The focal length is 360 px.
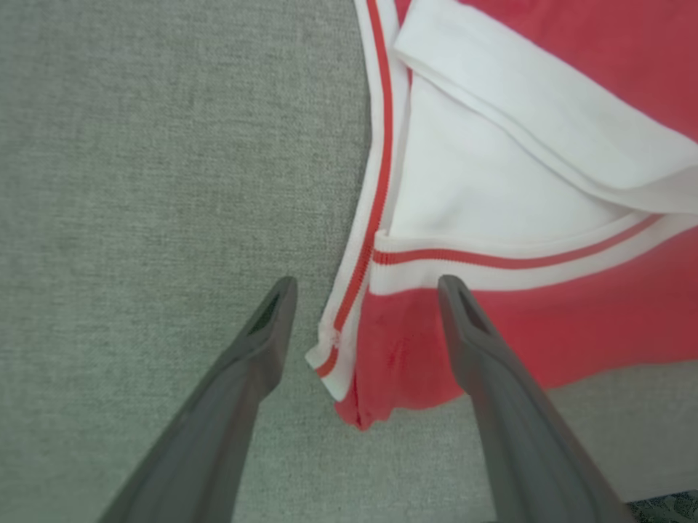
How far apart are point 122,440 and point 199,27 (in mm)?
131

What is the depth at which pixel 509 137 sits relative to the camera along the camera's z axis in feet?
0.417

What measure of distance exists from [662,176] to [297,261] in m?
0.146

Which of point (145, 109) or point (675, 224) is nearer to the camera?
point (145, 109)

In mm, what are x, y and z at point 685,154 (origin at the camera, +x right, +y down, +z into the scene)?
(138, -45, 134)

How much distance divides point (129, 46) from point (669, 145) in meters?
0.203

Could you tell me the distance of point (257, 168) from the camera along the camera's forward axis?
0.112 meters

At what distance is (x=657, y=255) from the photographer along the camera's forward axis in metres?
0.127

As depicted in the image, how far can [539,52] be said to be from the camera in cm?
13.1

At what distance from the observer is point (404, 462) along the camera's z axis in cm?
11.0

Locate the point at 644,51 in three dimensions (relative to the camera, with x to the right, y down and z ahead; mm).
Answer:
(127, -91, 141)

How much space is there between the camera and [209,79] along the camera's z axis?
11.4cm

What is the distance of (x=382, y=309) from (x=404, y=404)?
0.104ft

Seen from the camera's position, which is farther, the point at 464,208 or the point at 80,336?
the point at 464,208

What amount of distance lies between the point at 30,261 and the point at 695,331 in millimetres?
236

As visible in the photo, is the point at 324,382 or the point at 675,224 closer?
the point at 324,382

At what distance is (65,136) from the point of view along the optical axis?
0.105 metres

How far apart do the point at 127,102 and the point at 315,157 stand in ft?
0.195

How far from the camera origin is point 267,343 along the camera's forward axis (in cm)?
7.9

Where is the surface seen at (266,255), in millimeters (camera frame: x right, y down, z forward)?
(-26, -2, 109)

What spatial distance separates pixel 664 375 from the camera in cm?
12.8
